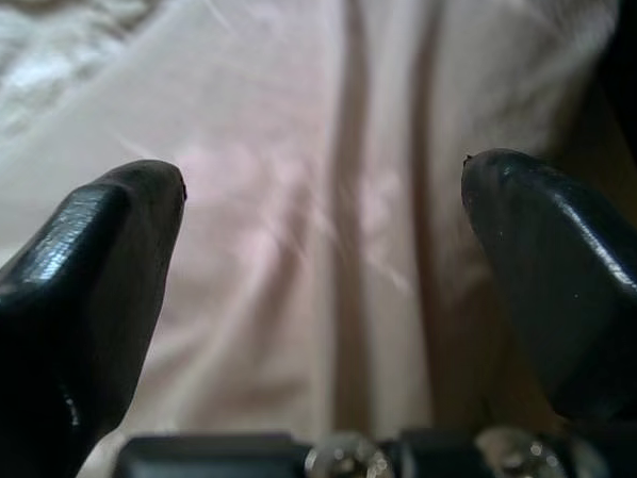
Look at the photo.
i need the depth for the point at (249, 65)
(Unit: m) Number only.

0.252

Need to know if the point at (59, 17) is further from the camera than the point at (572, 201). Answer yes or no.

Yes

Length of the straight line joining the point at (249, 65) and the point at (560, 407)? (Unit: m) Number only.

0.237

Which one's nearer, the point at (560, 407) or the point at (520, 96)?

point at (560, 407)

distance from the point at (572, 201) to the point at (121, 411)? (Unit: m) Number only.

0.080

